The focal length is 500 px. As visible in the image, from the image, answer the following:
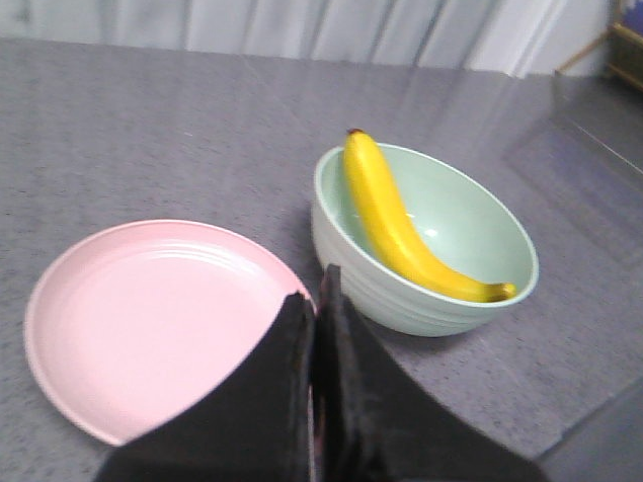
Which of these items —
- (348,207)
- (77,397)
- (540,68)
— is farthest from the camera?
(540,68)

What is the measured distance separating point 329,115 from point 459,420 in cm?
67.0

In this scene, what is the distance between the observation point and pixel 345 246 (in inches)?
14.26

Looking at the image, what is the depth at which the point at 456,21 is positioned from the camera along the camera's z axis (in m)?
0.928

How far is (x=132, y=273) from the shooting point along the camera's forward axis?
1.275 ft

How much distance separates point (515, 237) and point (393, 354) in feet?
0.503

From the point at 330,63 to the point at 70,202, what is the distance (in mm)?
549

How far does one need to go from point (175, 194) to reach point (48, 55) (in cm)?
27.8

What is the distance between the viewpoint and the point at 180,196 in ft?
1.576

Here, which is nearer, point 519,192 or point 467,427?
point 467,427

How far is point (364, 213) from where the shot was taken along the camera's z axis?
442 mm

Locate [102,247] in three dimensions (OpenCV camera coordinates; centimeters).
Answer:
(-16.6, 0.5, 38.1)

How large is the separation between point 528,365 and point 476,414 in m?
0.093

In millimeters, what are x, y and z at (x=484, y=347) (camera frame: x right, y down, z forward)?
(150, 98, 463)

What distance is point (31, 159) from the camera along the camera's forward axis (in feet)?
1.494

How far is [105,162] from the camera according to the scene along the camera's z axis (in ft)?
1.588

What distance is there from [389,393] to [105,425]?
0.264 metres

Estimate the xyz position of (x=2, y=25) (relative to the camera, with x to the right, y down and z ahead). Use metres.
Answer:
(-0.368, -0.248, 0.565)

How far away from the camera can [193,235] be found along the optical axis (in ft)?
1.373

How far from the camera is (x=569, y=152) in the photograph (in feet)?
2.951

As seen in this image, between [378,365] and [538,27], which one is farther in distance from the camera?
[538,27]

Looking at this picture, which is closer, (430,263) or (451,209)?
(430,263)

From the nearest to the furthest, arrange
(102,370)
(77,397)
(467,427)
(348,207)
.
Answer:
(467,427), (77,397), (102,370), (348,207)
